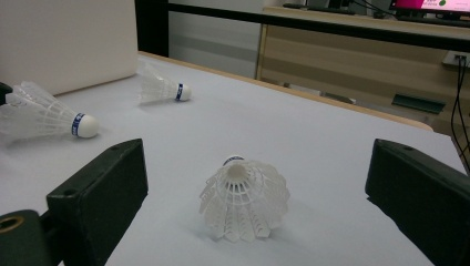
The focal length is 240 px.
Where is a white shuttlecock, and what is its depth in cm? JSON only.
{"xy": [245, 195], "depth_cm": 21.1}
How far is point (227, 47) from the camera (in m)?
1.606
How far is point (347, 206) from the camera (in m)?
0.212
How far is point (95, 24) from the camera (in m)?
0.371
